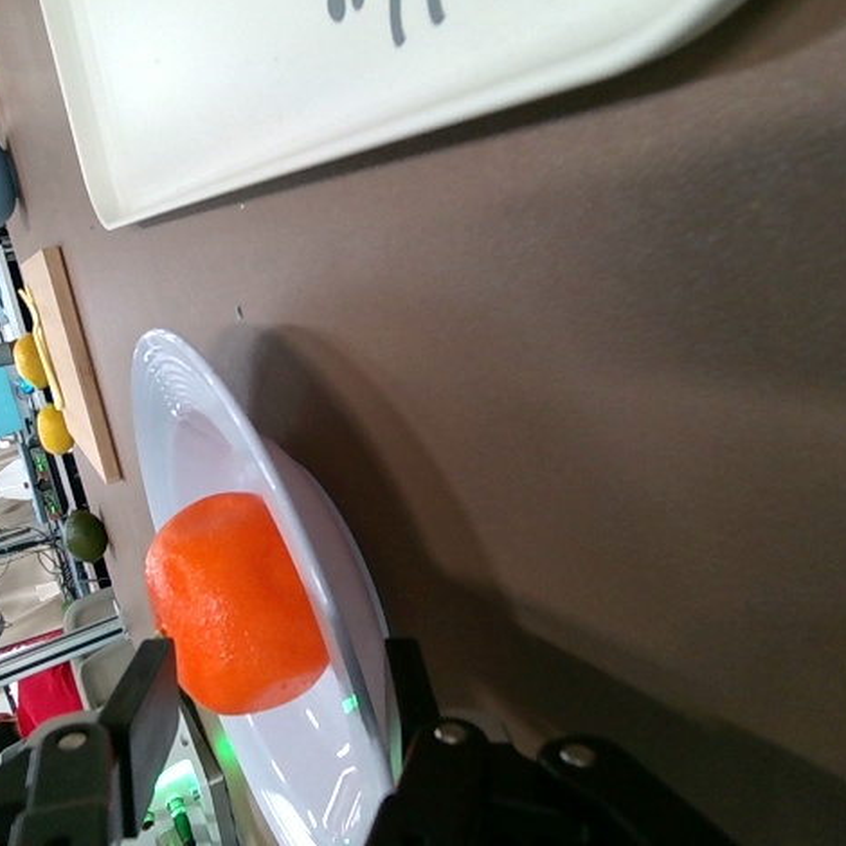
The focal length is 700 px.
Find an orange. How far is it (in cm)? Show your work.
Location: (225, 593)
Edges: (193, 504), (268, 708)
Size in the image = sqrt((268 - 193)^2 + (708 - 504)^2) = 217 px
Actual size: about 6.8 cm
Depth = focal length * actual size / size in the image = 700 * 6.8 / 217 = 21.9 cm
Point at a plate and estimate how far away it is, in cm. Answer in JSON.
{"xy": [314, 756], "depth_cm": 27.2}
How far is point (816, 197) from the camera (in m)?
0.079
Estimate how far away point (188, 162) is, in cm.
25.5
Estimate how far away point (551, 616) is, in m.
0.143
